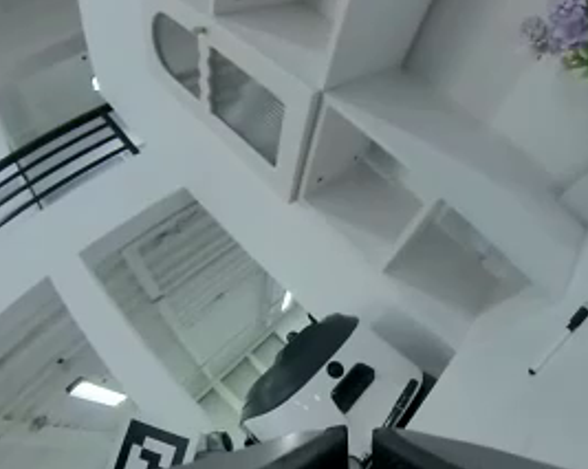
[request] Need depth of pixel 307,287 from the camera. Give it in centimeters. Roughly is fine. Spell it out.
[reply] one hundred sixty-eight centimetres
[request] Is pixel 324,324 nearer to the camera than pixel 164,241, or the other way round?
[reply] pixel 324,324
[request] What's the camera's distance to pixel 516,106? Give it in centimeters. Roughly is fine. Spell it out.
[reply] fifty-three centimetres
